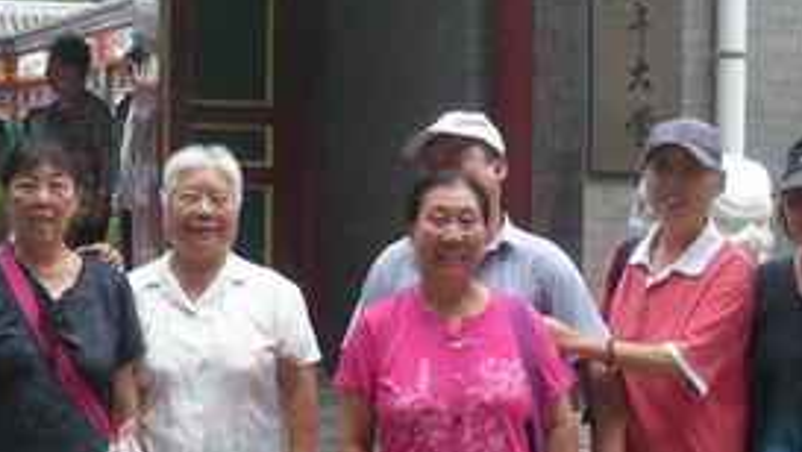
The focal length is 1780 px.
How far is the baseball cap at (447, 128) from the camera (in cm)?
404.0
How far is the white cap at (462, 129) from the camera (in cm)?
404.0
